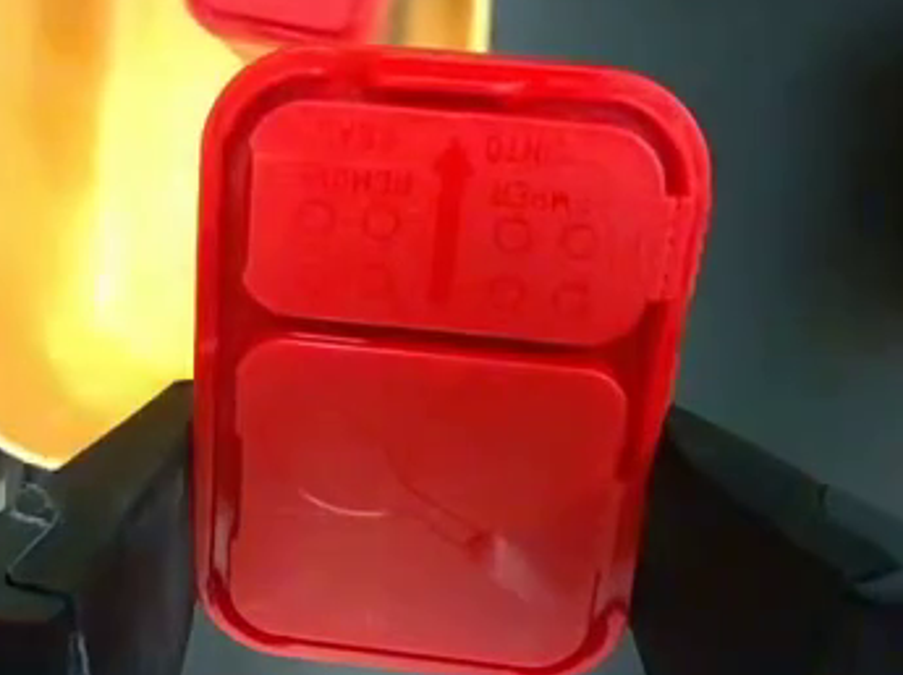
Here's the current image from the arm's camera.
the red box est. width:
4.7 centimeters.
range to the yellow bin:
26.9 centimeters.
